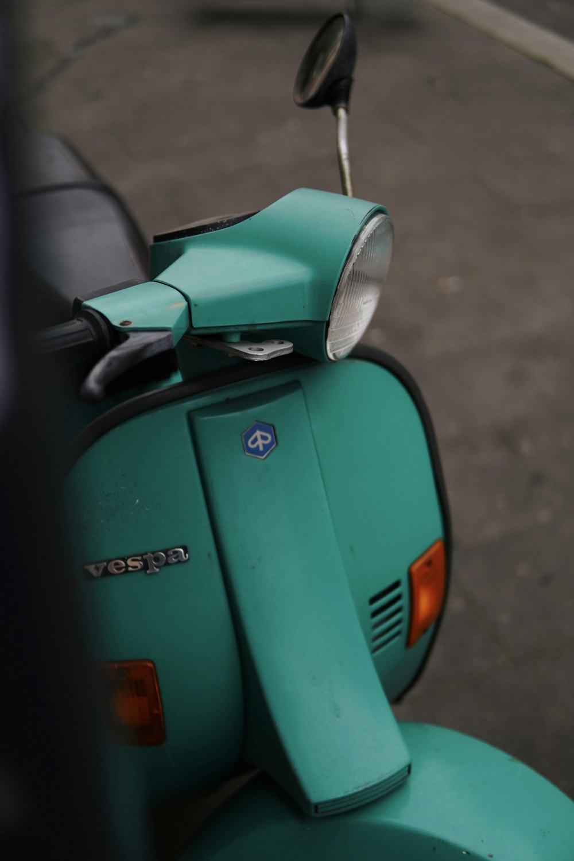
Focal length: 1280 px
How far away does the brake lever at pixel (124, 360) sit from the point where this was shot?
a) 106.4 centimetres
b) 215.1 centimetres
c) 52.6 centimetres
a) 106.4 centimetres
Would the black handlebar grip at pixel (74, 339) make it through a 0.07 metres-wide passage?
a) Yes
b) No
a) Yes
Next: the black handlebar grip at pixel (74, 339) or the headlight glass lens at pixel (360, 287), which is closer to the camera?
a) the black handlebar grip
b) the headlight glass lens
a) the black handlebar grip
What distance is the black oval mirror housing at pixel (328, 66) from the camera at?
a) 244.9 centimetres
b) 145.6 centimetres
b) 145.6 centimetres
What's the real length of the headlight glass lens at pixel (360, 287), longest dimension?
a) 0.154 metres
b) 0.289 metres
a) 0.154 metres
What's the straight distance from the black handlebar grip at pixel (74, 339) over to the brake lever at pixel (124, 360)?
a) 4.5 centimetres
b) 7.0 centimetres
b) 7.0 centimetres
